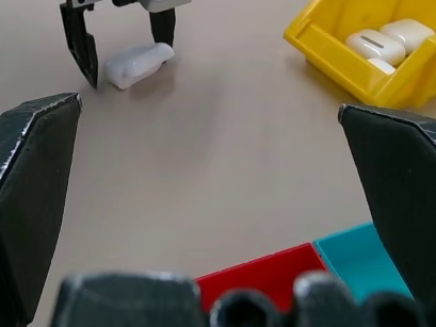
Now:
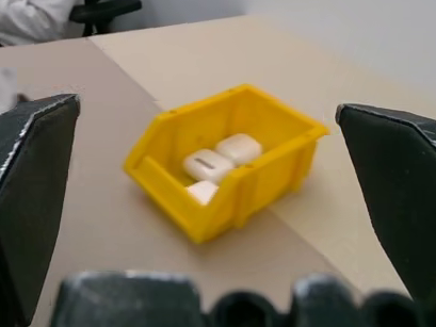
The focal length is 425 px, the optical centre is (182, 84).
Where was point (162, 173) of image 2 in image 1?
[333, 42]
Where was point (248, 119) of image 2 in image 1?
[420, 3]
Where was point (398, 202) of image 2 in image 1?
on the gripper
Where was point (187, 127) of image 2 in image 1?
out of view
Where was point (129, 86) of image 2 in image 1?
out of view
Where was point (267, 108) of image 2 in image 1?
out of view
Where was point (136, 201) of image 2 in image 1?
[297, 74]
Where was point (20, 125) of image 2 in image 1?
on the gripper
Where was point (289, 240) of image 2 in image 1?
out of view
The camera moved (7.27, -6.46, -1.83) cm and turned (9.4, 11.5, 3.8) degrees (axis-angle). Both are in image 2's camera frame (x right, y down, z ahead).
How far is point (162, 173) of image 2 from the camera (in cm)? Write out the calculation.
Same point in image 1: (333, 42)
Lens distortion: small
Without the rotation = (333, 42) rotated by (-9.4, -11.5, -3.8) degrees = (241, 106)
Shift in x = 241 − 162 = 79 px
Pixels from centre = 241 − 182 = 59 px
Depth = (focal length × move right − pixels from centre × move ahead) / shift = (425 × 7.27 − 59 × (-1.83)) / 79 = (3089.75 − (-107.97)) / 79 = 3197.72 / 79 = 40.5 cm
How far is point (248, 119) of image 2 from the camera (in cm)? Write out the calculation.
Same point in image 1: (420, 3)
Lens distortion: small
Without the rotation = (420, 3) rotated by (-9.4, -11.5, -3.8) degrees = (312, 66)
Shift in x = 312 − 248 = 64 px
Pixels from centre = 312 − 182 = 130 px
Depth = (focal length × move right − pixels from centre × move ahead) / shift = (425 × 7.27 − 130 × (-1.83)) / 64 = (3089.75 − (-237.9)) / 64 = 3327.65 / 64 = 52.0 cm
